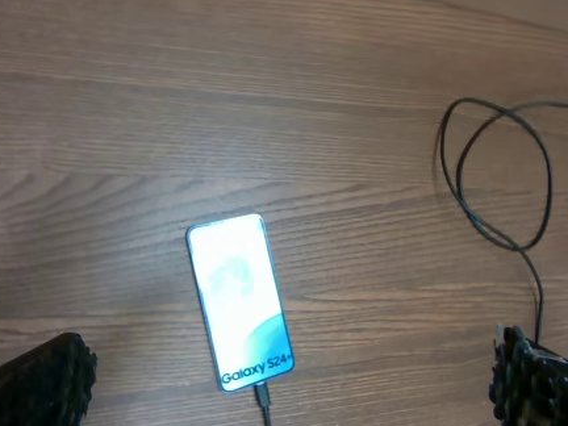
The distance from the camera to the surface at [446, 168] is 53 cm.
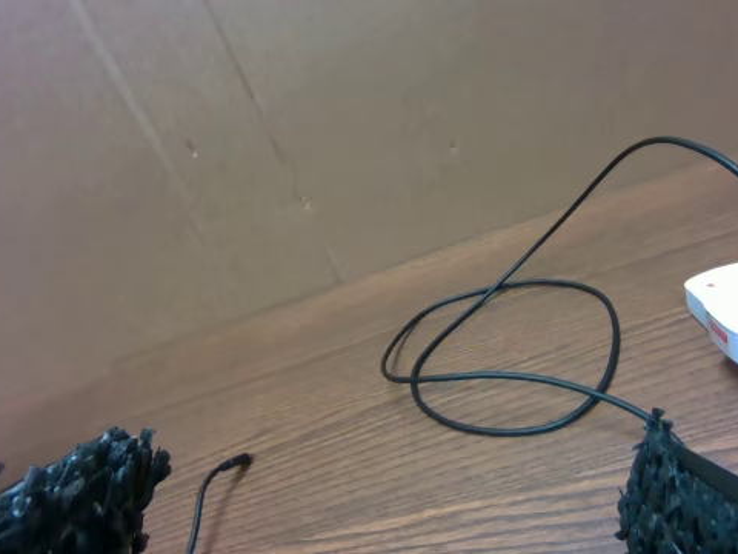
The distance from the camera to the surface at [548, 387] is 35 cm.
